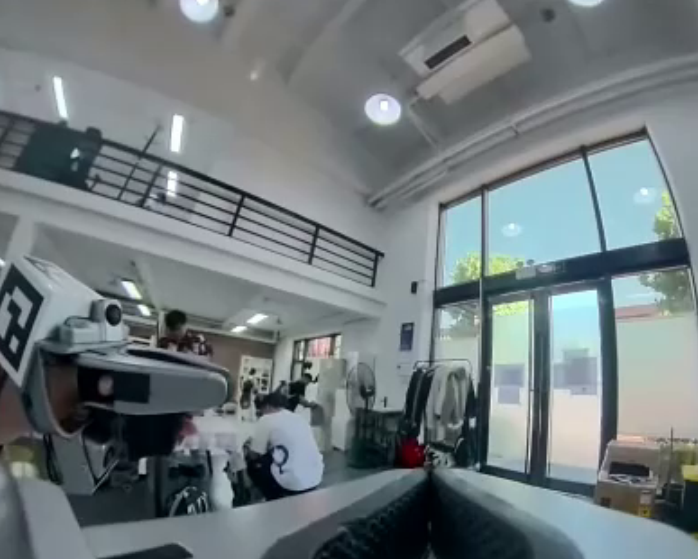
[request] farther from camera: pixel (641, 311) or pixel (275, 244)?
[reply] Of the two, pixel (641, 311) and pixel (275, 244), the farther is pixel (275, 244).
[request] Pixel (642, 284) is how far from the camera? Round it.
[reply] In camera coordinates, pixel (642, 284) has a depth of 2.1 m.
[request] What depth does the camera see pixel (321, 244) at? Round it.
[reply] The distance between the lens and pixel (321, 244) is 6.1 m.
